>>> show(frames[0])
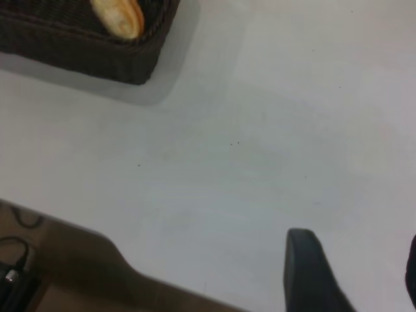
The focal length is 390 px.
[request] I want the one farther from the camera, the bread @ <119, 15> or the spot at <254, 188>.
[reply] The spot at <254, 188>.
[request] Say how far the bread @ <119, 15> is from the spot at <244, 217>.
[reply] 243 millimetres.
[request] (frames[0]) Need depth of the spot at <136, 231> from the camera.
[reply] 419 millimetres.
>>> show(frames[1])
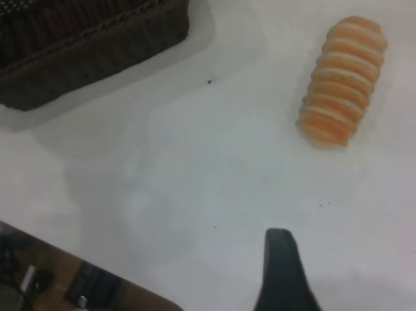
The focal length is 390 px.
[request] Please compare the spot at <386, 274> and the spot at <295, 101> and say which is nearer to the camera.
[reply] The spot at <386, 274>.
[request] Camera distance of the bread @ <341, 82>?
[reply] 398 millimetres.
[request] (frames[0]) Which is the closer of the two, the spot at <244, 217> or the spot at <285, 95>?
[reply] The spot at <244, 217>.
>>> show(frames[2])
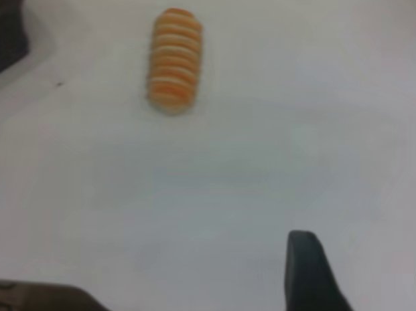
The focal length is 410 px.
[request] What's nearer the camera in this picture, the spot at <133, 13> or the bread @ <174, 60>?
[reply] The bread @ <174, 60>.
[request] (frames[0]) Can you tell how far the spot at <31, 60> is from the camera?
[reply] 510 millimetres.
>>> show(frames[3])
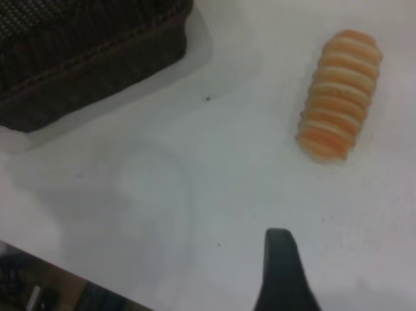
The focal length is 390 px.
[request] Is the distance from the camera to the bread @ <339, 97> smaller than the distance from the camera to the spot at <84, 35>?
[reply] Yes.
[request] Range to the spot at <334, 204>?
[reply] 408 millimetres.
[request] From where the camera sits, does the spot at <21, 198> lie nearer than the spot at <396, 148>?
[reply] No.
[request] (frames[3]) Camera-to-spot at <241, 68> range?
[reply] 481 millimetres.
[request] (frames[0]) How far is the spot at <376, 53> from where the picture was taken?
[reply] 533 millimetres.
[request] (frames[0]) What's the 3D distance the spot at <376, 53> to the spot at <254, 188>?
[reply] 262 millimetres.
